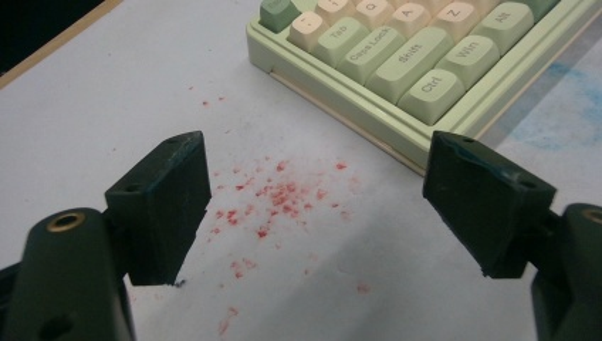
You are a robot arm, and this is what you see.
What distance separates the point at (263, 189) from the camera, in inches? 6.3 in
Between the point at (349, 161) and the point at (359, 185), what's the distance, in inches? 0.6 in
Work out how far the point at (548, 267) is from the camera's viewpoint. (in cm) 6.7 cm
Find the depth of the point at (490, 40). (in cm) 12.8 cm
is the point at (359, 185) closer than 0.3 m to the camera yes
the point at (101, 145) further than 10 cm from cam yes
